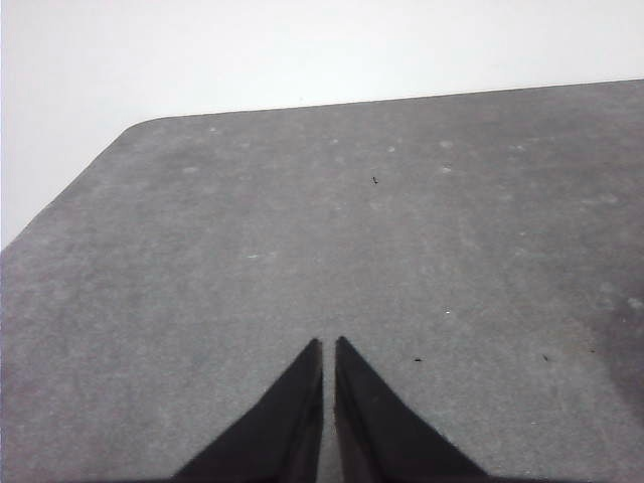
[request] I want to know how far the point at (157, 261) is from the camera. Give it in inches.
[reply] Its depth is about 14.9 inches.
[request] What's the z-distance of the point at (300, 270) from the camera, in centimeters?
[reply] About 35.4 centimeters from the camera.
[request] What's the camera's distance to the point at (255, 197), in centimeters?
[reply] 46.4 centimeters, roughly.
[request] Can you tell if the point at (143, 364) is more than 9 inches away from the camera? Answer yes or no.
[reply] yes
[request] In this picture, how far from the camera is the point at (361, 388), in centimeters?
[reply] That's 9.3 centimeters.
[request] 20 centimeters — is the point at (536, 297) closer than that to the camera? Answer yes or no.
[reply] no
